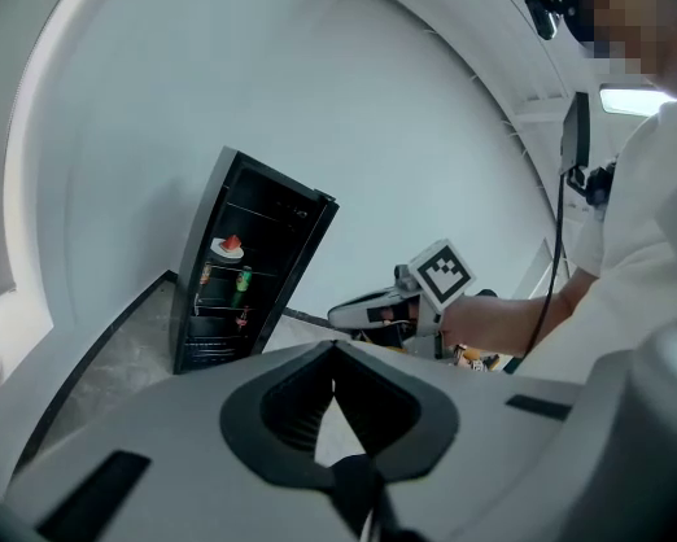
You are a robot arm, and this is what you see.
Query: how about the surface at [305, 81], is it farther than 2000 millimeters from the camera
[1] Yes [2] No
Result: 2
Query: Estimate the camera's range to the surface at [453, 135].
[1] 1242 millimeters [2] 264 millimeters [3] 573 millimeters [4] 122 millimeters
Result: 1
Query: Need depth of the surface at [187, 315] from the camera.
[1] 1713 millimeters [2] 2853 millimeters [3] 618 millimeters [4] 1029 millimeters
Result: 3
